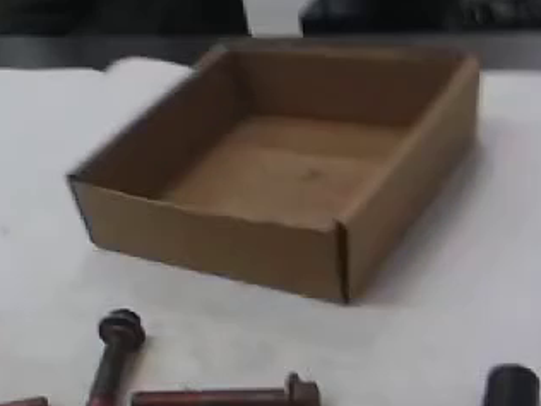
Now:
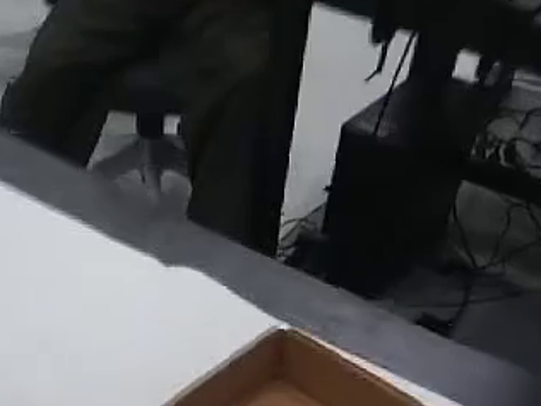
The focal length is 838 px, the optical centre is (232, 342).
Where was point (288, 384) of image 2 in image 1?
[262, 115]
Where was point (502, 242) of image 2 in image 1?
hidden
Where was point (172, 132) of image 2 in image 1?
hidden
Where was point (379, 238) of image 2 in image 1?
hidden
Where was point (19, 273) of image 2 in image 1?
out of view
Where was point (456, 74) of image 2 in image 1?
out of view
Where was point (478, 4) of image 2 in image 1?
out of view
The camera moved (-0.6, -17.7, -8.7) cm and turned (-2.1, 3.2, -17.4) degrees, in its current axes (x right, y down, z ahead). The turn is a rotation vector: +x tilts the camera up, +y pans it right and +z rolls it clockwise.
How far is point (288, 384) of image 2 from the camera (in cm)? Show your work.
Same point in image 1: (262, 115)
Lens distortion: small
Corrected for the turn = (262, 115) rotated by (2.1, -3.2, 17.4) degrees = (288, 95)
Shift in y = 95 − 384 = -289 px
Pixels from centre = 95 − 342 = -247 px
Depth = (focal length × move down − pixels from centre × move ahead) ÷ shift = (838 × (-17.7) − (-247) × (-8.7)) ÷ (-289) = (-14832.6 − 2148.9) ÷ (-289) = -16981.5 ÷ (-289) = 58.8 cm
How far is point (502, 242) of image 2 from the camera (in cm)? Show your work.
Same point in image 1: hidden, so can't triangulate
Depth ≈ 201.3 cm
